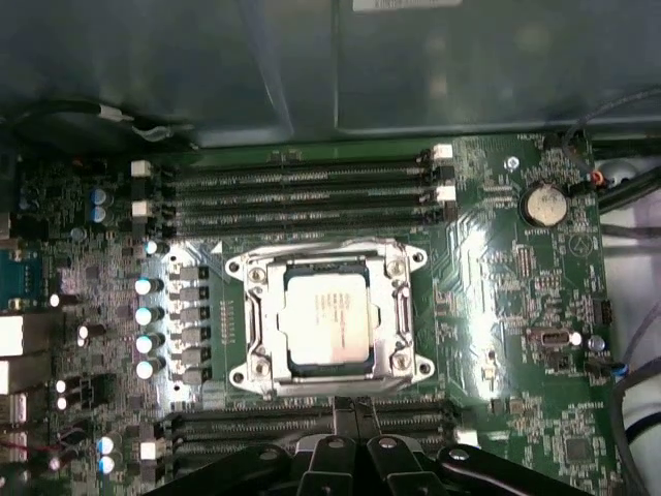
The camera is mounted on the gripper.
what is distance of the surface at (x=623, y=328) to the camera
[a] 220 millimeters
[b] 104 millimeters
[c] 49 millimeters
a
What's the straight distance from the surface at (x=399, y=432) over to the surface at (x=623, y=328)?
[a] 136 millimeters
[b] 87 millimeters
a
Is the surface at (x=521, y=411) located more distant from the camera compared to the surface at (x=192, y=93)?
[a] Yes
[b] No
a
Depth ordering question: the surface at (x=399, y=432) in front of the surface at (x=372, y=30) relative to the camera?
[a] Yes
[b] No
b
